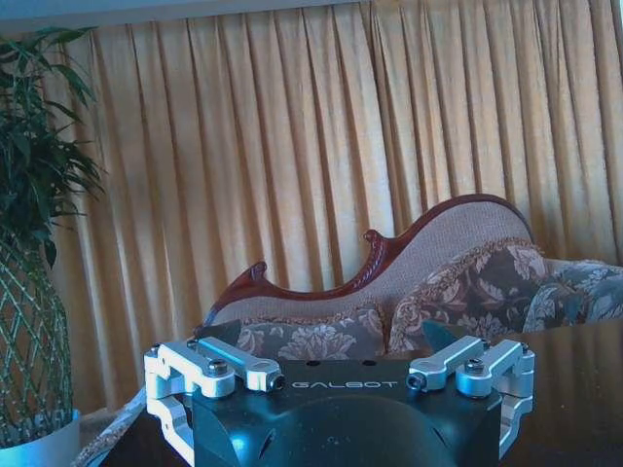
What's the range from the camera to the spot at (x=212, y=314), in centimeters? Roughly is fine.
about 179 centimeters

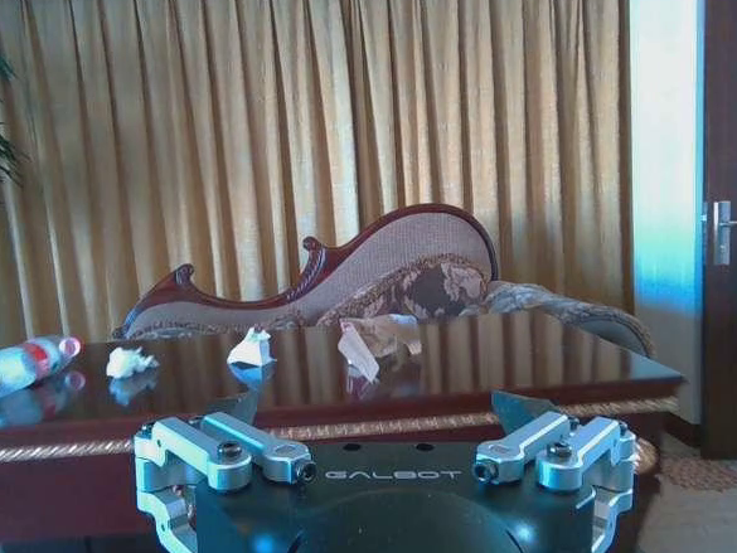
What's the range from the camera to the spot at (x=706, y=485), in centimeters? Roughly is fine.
about 175 centimeters

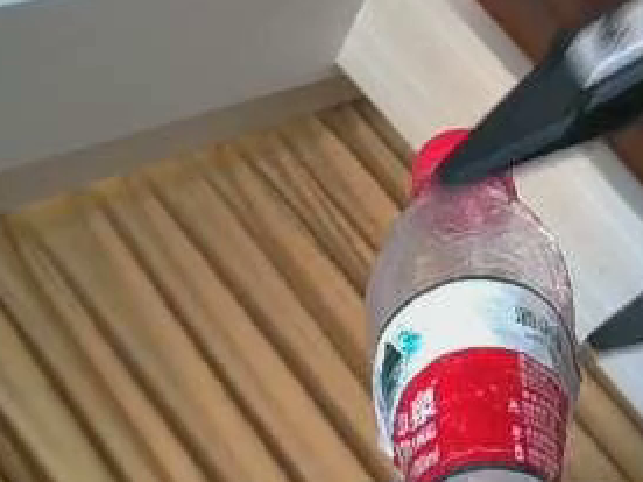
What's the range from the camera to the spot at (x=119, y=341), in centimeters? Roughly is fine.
about 244 centimeters

